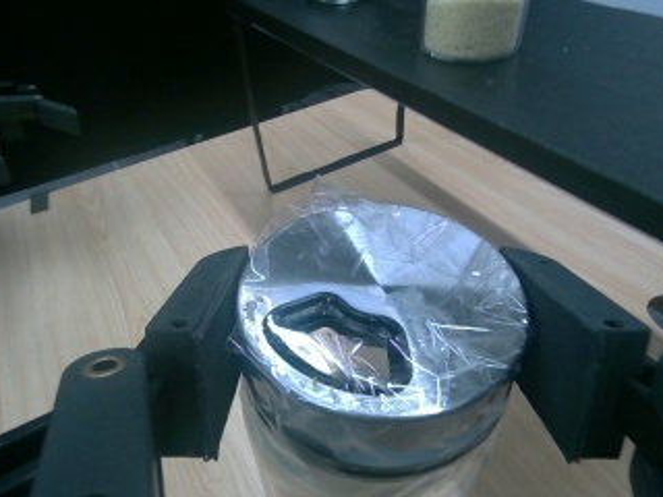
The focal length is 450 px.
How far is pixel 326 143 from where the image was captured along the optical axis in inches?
28.36

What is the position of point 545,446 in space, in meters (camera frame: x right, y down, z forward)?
(0.155, 0.143, 0.323)

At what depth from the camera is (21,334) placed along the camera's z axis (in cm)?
46.0

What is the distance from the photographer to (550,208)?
1.829 feet

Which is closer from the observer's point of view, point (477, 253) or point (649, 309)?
point (477, 253)

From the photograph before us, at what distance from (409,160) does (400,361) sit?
61.9 cm

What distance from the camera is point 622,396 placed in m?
0.07

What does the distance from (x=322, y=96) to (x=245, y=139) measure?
8.10 inches

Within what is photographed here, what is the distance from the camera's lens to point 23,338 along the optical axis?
1.492 feet

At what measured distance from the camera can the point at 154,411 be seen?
6.6 centimetres

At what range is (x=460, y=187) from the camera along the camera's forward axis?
0.60m

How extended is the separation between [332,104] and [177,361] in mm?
818

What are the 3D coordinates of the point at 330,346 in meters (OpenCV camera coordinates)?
(0.000, 0.017, 0.079)

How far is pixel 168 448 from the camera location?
0.07m

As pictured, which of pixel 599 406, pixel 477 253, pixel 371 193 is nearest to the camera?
pixel 599 406

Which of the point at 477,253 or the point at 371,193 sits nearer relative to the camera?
the point at 477,253

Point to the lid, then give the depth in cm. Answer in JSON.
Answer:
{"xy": [382, 305], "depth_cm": 8.5}
